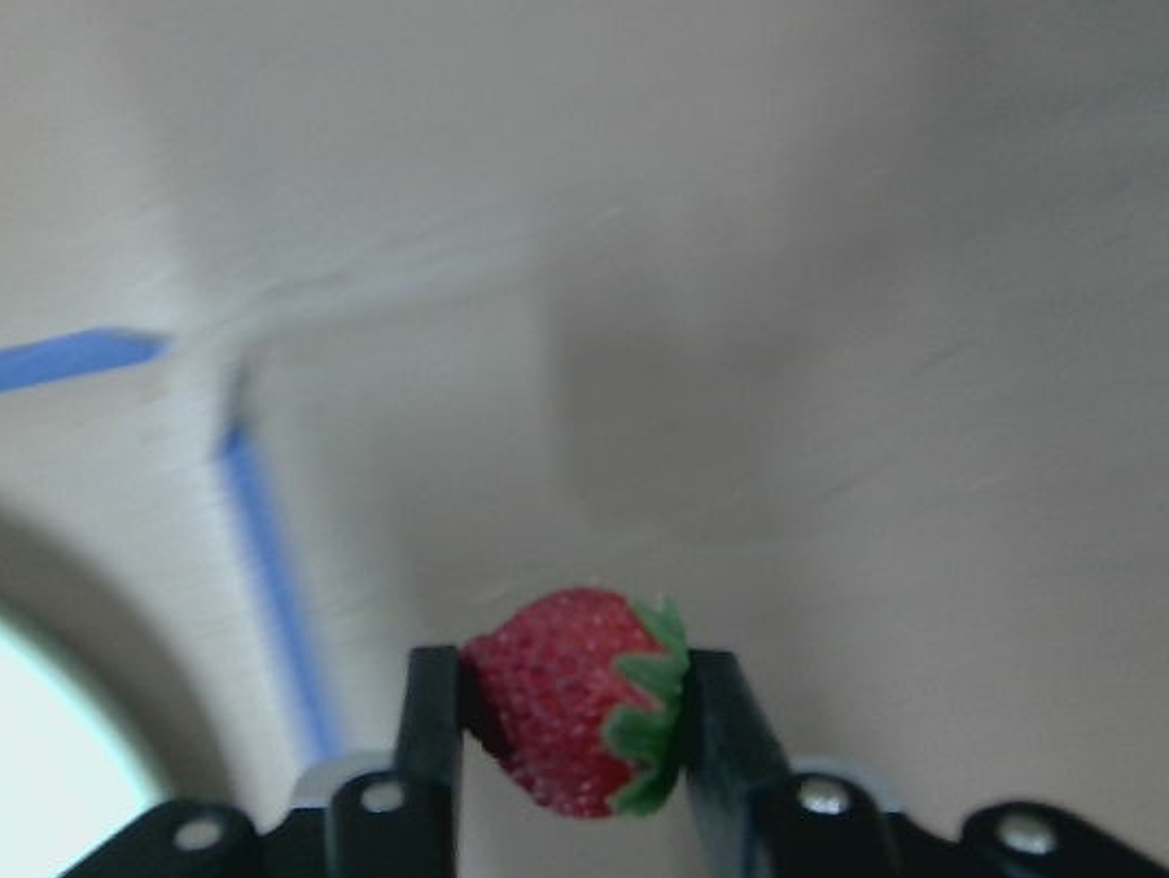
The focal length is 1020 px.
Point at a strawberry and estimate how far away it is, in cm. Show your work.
Position in the image: (579, 677)
Opposite edges: (574, 590), (574, 815)
Span in the image = 815 − 590 = 225 px
Real span ≈ 3.2 cm
Distance = focal length × real span ÷ span in the image = 1020 × 3.2 ÷ 225 = 14.5 cm
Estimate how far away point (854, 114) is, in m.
0.204
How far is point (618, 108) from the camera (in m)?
0.206
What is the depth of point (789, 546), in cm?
22.5
